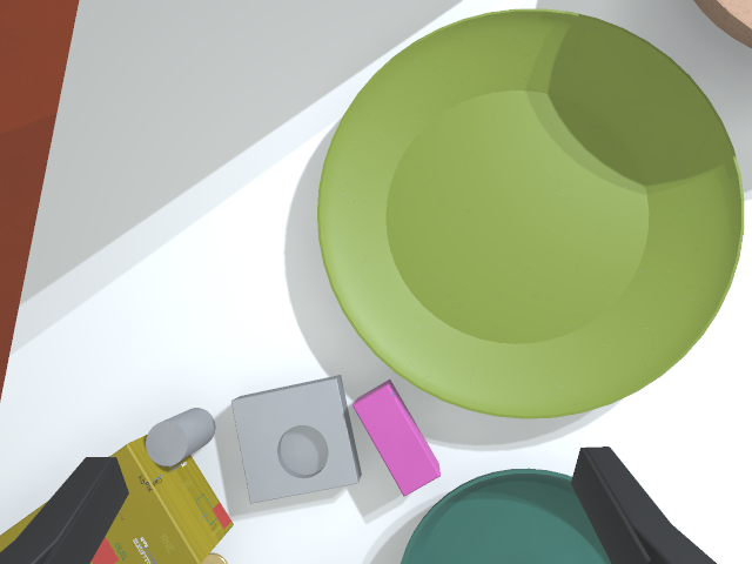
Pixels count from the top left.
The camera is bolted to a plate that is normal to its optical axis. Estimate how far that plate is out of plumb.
83 degrees

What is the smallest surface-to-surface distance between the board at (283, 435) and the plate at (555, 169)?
2.7 cm

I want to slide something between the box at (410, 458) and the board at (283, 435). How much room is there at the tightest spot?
0.7 cm

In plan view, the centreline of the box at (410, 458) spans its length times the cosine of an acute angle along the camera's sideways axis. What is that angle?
59 degrees

